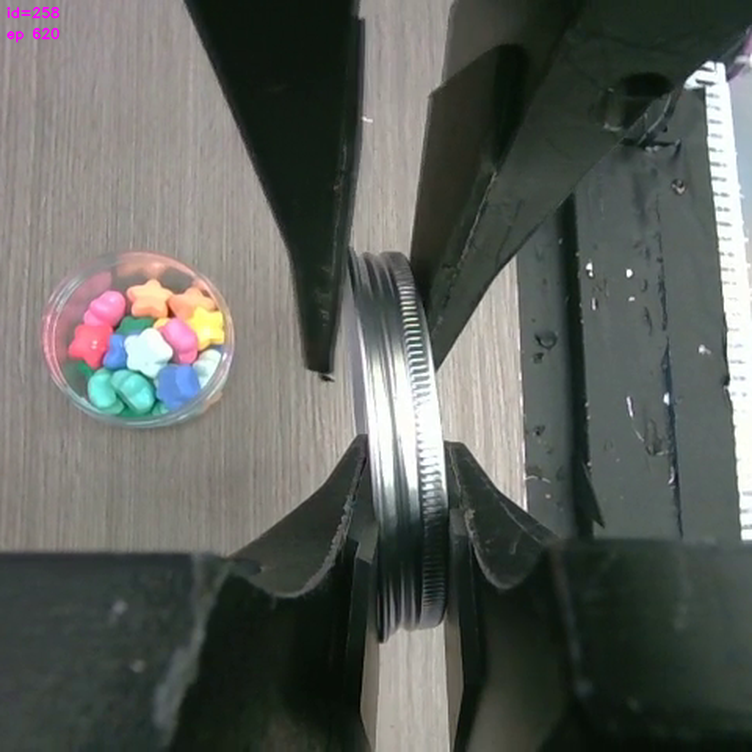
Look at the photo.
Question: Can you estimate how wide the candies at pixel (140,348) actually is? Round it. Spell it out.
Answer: Seven centimetres.

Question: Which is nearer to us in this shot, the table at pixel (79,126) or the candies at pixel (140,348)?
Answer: The candies.

